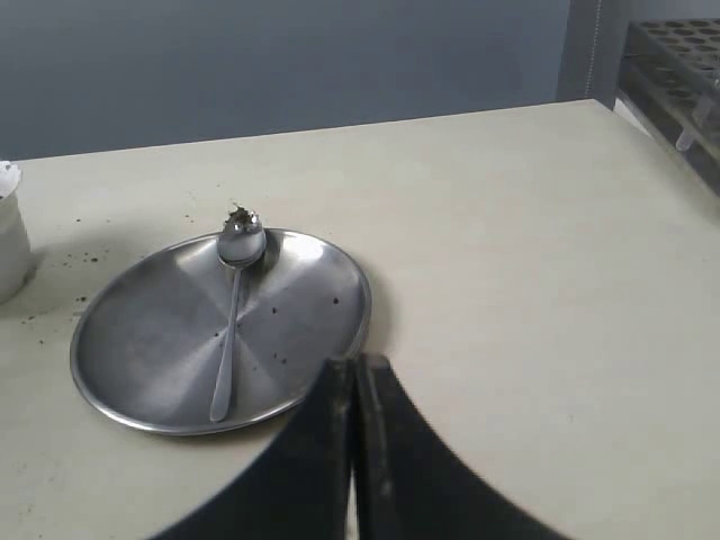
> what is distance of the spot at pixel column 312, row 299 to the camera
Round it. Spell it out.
Forty-two centimetres
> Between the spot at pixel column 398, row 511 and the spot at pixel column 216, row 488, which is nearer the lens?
The spot at pixel column 398, row 511
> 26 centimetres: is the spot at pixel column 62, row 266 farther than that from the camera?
Yes
